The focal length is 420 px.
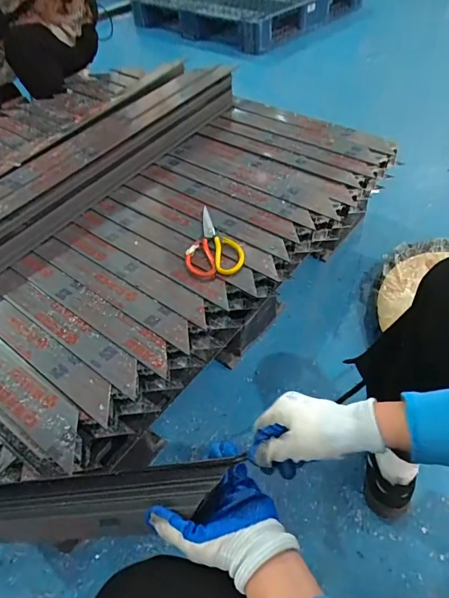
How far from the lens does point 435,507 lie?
748 millimetres

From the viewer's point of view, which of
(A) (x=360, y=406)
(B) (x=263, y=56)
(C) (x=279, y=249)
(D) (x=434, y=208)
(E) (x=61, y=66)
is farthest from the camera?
(B) (x=263, y=56)

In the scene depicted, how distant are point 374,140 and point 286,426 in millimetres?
925

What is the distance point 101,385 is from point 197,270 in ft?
0.919

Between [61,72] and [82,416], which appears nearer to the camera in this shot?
[82,416]

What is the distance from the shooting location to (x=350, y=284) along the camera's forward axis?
3.683 feet

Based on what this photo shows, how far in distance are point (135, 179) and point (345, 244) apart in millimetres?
632

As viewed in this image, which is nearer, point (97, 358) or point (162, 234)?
point (97, 358)

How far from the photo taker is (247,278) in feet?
2.593

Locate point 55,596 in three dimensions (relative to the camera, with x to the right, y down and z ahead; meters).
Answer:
(-0.286, 0.503, 0.708)

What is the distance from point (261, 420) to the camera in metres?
0.462

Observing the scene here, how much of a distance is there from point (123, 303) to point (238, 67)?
1998 mm

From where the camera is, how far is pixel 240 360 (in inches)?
38.37

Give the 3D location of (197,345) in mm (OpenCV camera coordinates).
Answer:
(-51, 86, 775)

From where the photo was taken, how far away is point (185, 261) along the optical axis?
0.824 meters

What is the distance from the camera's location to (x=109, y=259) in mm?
844

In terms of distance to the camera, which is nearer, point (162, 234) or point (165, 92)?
point (162, 234)

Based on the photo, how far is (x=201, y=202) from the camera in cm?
95.3

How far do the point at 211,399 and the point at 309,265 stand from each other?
18.77 inches

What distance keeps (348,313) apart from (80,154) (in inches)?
29.83

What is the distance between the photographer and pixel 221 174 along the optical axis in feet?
3.312

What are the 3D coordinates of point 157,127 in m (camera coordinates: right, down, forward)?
(-0.173, -0.444, 1.079)

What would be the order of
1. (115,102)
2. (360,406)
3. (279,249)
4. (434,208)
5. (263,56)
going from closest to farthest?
(360,406), (279,249), (115,102), (434,208), (263,56)
